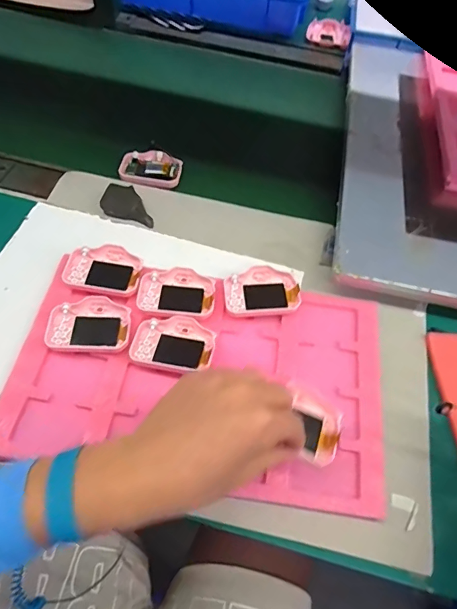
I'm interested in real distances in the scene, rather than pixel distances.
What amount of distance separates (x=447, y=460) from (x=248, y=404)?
262 millimetres

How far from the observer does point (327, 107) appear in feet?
2.737

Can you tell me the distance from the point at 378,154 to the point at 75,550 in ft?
1.994

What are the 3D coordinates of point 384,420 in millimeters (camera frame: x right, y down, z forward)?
(158, 117, 435)

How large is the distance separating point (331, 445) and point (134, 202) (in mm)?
370

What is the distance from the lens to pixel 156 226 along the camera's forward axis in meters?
0.553

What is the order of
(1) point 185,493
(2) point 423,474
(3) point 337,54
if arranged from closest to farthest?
(1) point 185,493
(2) point 423,474
(3) point 337,54

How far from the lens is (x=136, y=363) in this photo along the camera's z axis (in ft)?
1.432

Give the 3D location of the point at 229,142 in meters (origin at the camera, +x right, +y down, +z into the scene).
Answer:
(0.002, -0.253, 0.670)

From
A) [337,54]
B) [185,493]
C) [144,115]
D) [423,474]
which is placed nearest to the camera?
[185,493]

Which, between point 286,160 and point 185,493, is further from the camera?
point 286,160

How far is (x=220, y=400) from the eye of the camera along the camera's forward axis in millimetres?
293

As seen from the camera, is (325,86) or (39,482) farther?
(325,86)

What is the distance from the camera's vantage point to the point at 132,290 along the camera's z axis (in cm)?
47.6

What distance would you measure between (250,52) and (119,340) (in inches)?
26.27

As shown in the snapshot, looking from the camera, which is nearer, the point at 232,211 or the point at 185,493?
the point at 185,493

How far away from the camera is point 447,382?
462 millimetres

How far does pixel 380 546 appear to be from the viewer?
1.246ft

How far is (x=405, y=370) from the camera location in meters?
0.461

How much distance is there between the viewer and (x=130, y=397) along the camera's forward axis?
0.424 metres

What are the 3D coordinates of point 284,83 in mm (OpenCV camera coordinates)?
(111, -438, 850)

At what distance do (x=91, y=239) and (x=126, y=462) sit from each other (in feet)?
1.087

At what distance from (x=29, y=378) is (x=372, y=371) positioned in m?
0.349
